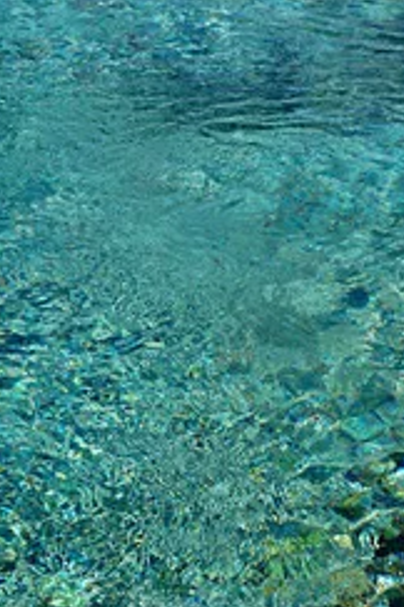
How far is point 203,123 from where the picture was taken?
5.83m

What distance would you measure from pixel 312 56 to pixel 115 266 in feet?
5.09

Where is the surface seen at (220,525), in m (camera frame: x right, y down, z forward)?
(0.05, 0.61, 4.23)

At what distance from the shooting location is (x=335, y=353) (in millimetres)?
4794

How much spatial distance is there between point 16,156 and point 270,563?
218 centimetres

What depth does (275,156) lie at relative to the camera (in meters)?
5.68

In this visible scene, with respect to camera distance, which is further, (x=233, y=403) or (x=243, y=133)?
(x=243, y=133)

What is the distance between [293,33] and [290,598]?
300 cm

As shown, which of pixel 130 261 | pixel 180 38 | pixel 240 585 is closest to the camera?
pixel 240 585

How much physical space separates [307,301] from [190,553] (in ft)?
3.81

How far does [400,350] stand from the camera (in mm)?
4806

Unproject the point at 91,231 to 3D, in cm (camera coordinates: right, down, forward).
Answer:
(-39, -25, 531)

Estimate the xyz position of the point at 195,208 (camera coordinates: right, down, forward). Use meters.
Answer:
(-0.02, -0.34, 5.41)

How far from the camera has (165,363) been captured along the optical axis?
4.76 meters

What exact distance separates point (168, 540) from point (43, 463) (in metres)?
0.48

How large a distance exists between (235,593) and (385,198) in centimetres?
194

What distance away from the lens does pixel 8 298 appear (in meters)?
5.01

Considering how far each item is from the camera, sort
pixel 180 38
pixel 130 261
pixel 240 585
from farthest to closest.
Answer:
1. pixel 180 38
2. pixel 130 261
3. pixel 240 585

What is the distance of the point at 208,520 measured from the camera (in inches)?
167

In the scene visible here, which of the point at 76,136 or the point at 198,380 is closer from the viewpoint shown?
the point at 198,380

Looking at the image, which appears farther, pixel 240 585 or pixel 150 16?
pixel 150 16

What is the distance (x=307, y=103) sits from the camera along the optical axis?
234 inches

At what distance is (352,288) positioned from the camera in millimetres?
5062
